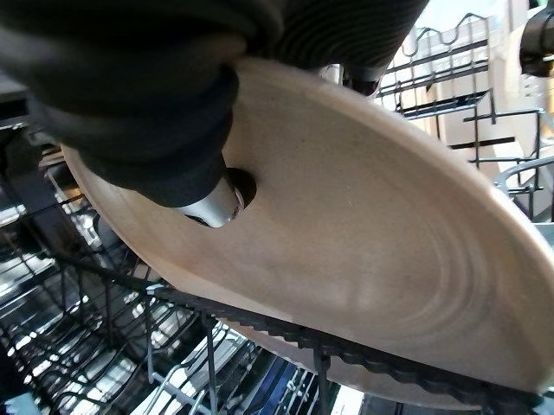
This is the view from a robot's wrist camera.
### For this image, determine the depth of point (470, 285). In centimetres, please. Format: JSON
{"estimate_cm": 9.1}

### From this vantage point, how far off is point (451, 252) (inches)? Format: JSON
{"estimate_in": 3.4}

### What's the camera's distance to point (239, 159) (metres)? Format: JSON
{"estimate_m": 0.104}

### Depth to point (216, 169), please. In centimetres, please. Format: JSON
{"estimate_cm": 7.2}

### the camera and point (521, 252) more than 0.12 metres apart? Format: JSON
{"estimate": false}

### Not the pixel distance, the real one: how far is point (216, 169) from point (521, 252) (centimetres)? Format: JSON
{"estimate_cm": 7.8}

